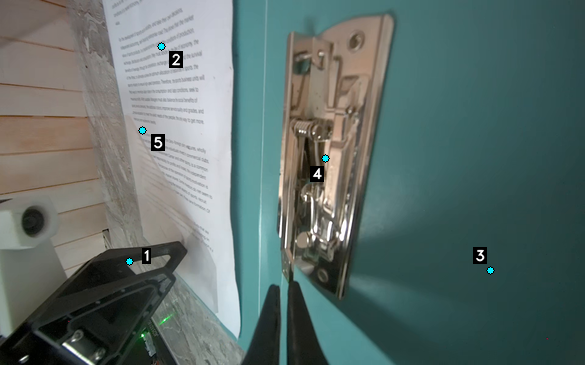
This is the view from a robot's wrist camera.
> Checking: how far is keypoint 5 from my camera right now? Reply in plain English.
Maybe 21.3 cm.
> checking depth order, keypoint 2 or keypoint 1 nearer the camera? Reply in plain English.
Closer: keypoint 2
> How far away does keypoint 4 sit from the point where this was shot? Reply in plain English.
That's 7.5 cm.
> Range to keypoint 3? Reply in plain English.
It's roughly 5.9 cm from the lens.
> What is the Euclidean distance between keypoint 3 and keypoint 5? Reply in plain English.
Around 26.4 cm, point to point.
